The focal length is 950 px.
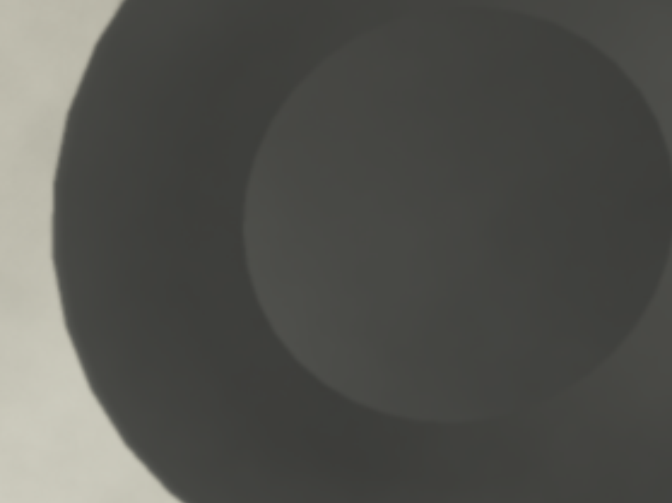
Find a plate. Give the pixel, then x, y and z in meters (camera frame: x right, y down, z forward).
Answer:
(458, 203), at (0.036, -0.014, 0.277)

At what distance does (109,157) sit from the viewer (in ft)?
0.830

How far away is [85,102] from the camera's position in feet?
0.798

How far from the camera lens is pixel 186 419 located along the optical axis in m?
0.282

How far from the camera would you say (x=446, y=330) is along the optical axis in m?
0.291

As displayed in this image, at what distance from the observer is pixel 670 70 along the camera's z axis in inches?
10.33
